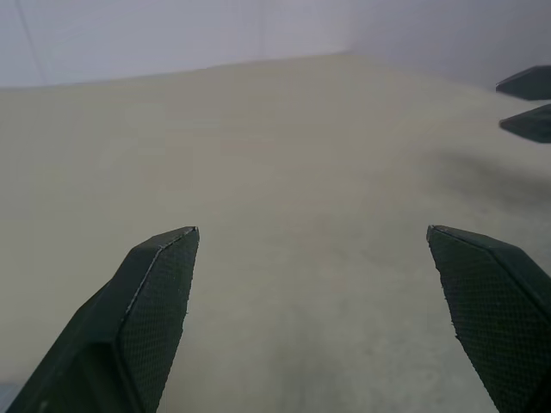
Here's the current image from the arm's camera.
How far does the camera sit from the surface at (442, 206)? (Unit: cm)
26.1 centimeters.

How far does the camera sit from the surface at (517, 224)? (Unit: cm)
24.2 centimeters.

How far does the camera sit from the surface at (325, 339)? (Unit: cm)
16.4 centimeters.

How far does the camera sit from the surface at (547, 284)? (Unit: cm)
6.4 centimeters.

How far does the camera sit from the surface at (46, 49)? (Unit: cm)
46.4 centimeters.

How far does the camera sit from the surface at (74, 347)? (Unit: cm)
5.6 centimeters.

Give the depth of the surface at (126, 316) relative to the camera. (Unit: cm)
6.1 centimeters.

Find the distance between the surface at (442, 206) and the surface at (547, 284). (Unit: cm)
21.2 centimeters.

